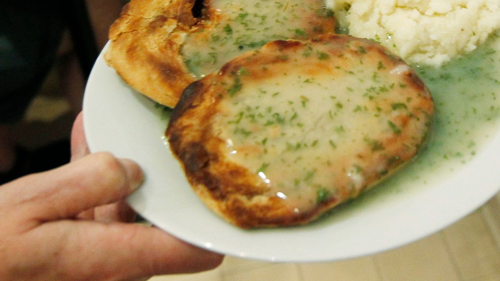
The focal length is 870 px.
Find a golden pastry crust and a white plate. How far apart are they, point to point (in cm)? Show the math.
Golden pastry crust: at (297, 128), depth ≈ 48.8 cm
White plate: at (359, 225), depth ≈ 45.7 cm
Difference in the image plane ≈ 5.7 cm
Depth difference = 48.8 − 45.7 = 3.1 cm
Distance = √(difference in the image plane² + depth difference²) = √(5.7² + 3.1²) = 6.5 cm
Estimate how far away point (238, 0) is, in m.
0.58
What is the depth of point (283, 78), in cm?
51.2
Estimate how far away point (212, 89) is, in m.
0.51
